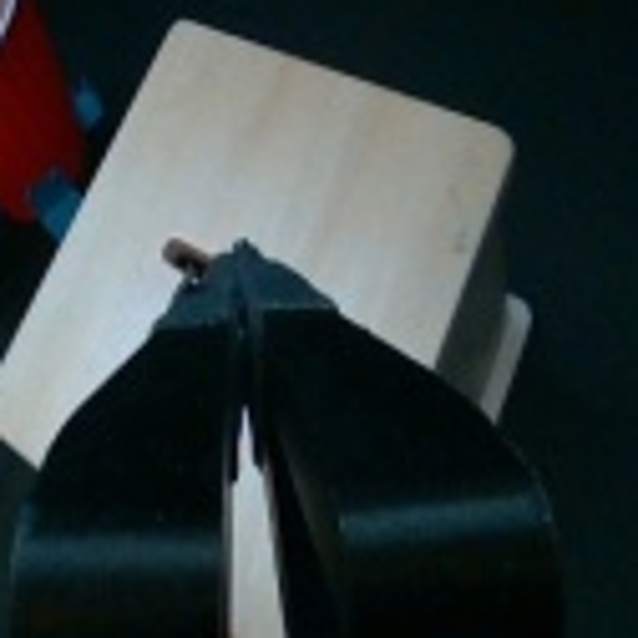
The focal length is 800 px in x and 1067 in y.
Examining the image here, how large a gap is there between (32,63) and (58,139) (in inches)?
1.72

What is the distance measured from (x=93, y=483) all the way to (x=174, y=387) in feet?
0.063

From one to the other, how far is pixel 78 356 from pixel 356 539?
0.233 metres

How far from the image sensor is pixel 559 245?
37.1cm

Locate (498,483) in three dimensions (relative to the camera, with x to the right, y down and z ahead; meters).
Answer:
(0.017, 0.012, 0.083)

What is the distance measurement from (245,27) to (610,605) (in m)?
0.293

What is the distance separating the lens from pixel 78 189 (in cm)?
46.4

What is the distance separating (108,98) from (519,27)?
240 mm

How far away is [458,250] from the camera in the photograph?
0.871 feet

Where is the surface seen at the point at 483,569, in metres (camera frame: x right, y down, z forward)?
(0.015, 0.017, 0.077)

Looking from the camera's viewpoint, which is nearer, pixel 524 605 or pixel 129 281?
pixel 524 605

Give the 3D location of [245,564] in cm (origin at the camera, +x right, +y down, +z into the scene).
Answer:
(-2.3, 5.6, 25.2)

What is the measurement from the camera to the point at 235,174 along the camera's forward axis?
0.296m

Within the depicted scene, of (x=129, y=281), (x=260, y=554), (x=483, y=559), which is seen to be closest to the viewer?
(x=483, y=559)

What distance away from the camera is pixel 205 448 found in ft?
0.283

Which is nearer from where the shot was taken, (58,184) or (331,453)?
(331,453)

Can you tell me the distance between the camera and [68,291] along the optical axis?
0.300 meters

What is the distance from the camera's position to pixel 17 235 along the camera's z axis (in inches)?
18.31

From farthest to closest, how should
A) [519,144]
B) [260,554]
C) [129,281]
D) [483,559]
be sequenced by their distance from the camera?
[519,144], [129,281], [260,554], [483,559]

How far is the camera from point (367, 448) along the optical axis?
8.8 centimetres

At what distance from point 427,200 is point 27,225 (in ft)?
0.946

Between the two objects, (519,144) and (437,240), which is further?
(519,144)

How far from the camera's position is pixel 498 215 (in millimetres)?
275
